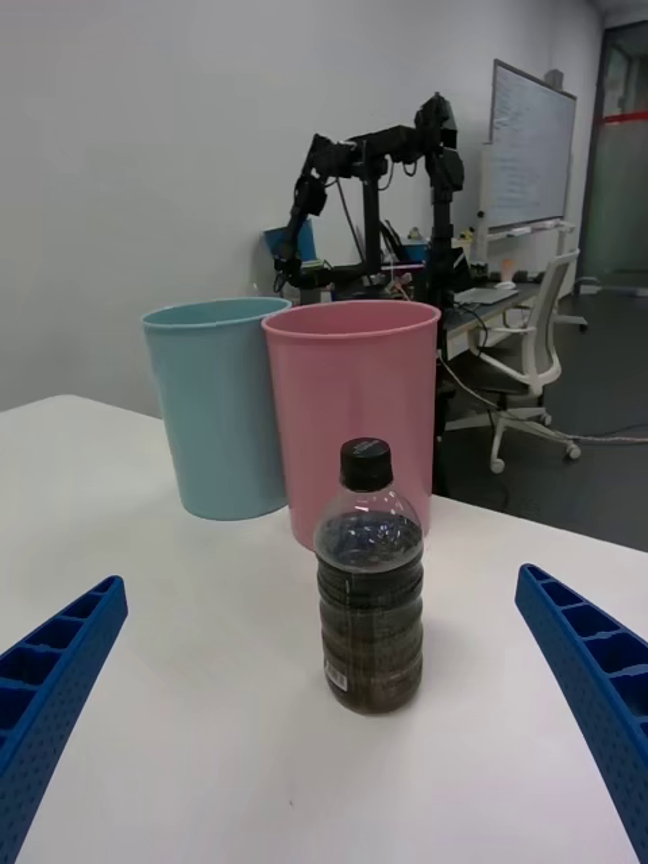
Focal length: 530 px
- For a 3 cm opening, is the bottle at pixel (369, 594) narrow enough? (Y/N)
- N
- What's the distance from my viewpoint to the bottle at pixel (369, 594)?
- around 31.2 cm
